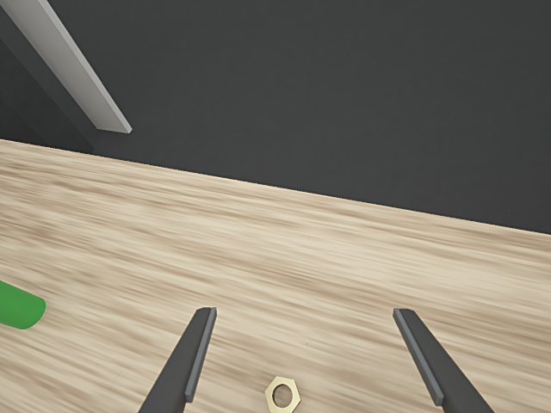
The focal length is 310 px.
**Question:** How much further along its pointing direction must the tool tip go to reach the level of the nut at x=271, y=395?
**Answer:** About 19 millimeters.

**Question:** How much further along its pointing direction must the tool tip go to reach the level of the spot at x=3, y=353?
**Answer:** About 61 millimeters.

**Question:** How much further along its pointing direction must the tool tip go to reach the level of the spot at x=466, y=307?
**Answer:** About 60 millimeters.

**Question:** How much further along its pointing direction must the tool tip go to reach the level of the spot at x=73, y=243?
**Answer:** About 138 millimeters.

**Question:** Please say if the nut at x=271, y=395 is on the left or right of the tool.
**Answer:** Left.

